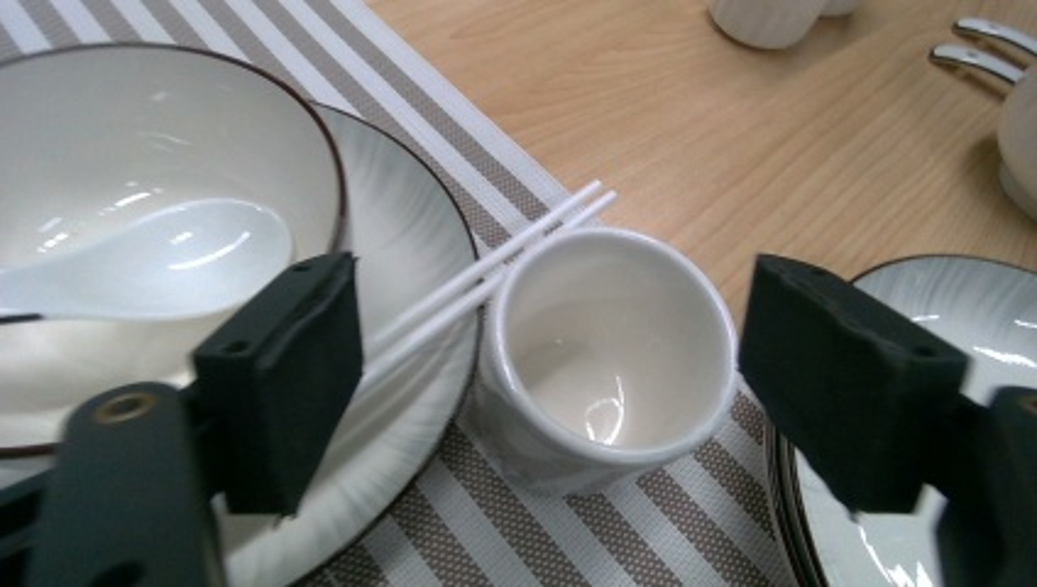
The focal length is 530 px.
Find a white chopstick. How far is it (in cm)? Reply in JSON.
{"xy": [419, 324], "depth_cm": 16.2}
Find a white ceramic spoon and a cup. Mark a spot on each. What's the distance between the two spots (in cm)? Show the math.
White ceramic spoon: at (184, 262), depth ≈ 16.0 cm
Cup: at (602, 397), depth ≈ 19.2 cm
Gap across the image ≈ 14.0 cm
Depth gap = 19.2 − 16.0 = 3.2 cm
Straight-line distance = √(gap across the image² + depth gap²) = √(14.0² + 3.2²) = 14.4 cm
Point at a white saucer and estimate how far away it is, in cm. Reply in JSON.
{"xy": [967, 297], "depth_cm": 20.3}
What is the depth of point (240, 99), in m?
0.153
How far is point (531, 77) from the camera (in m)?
0.275
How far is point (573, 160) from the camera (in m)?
0.250
